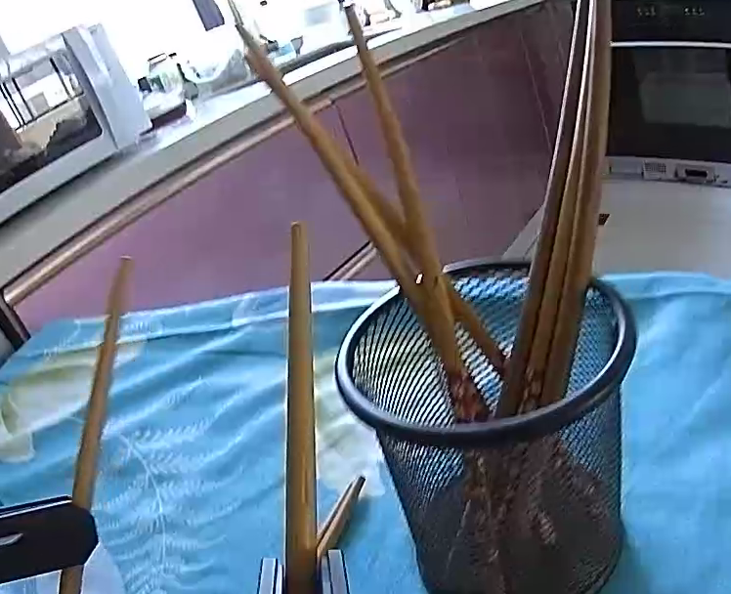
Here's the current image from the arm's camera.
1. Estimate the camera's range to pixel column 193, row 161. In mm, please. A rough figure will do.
912
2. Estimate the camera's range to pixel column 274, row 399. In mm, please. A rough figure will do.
344
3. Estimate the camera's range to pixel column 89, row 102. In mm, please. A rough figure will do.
897
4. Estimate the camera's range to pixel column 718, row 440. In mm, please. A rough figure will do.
224
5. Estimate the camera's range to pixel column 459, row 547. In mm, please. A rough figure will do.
173
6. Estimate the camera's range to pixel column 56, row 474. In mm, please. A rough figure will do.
345
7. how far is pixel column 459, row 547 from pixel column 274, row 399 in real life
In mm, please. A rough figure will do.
192
